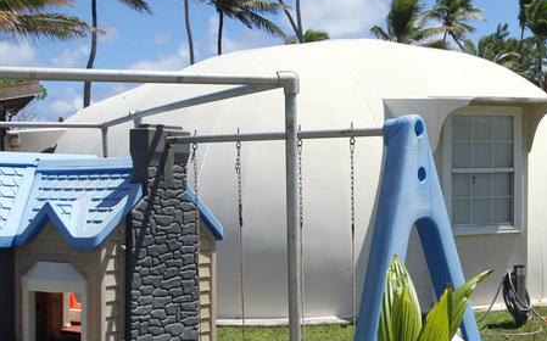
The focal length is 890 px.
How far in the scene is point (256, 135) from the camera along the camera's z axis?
22.8 feet

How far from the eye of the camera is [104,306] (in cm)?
725

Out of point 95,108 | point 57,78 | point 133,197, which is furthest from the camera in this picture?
point 95,108

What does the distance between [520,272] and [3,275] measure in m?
7.12

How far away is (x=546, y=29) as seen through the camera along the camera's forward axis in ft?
150

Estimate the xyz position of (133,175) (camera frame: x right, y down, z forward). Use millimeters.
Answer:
(-1149, 49, 7562)

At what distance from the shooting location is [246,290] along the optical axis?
12073mm

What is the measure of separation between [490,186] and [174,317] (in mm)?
6352

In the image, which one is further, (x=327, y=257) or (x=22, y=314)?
(x=327, y=257)

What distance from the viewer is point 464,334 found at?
6023 mm

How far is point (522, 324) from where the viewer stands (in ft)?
37.9

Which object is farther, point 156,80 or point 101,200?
point 101,200

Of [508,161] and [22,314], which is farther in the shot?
[508,161]

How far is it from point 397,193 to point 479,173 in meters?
7.11

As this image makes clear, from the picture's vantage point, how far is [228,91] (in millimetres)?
5946

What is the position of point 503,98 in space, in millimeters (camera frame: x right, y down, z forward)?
(3181, -1011, 12103)

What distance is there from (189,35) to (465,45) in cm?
1704

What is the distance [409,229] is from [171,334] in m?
2.79

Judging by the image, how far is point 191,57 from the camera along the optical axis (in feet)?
127

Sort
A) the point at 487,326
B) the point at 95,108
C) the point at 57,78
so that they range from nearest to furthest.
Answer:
the point at 57,78 → the point at 487,326 → the point at 95,108

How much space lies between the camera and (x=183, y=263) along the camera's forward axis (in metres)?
7.85

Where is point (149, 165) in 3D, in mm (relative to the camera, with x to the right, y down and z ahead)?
(-1018, -42, 7551)

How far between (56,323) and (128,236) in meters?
1.54
